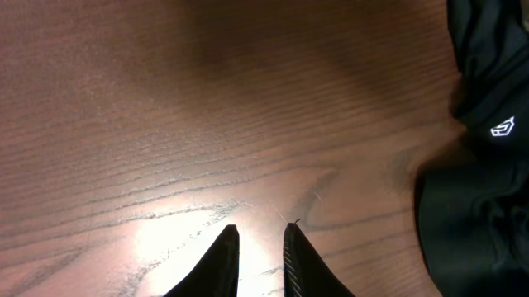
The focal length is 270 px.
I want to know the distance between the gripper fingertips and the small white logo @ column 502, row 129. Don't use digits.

twenty-four centimetres

